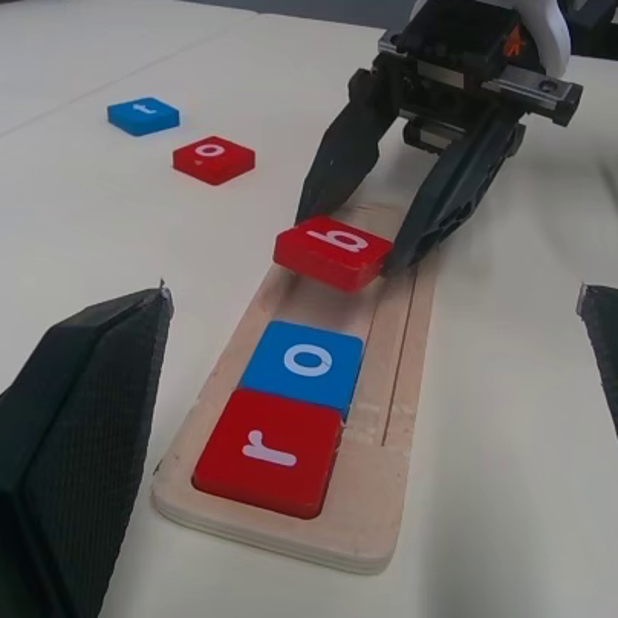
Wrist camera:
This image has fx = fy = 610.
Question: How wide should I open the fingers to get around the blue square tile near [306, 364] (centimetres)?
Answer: 3.1cm

